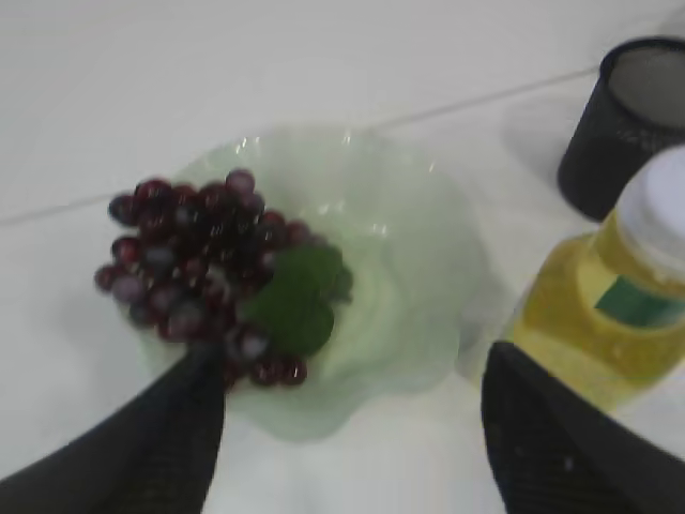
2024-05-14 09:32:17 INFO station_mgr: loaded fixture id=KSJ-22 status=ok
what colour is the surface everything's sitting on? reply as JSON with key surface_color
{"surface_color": "white"}
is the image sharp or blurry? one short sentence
The image is fairly blurry, with soft edges throughout.
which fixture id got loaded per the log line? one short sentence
The loaded fixture id is KSJ-22.
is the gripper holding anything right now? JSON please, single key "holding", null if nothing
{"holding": null}
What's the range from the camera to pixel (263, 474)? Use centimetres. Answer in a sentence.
I'd say 30.1cm.
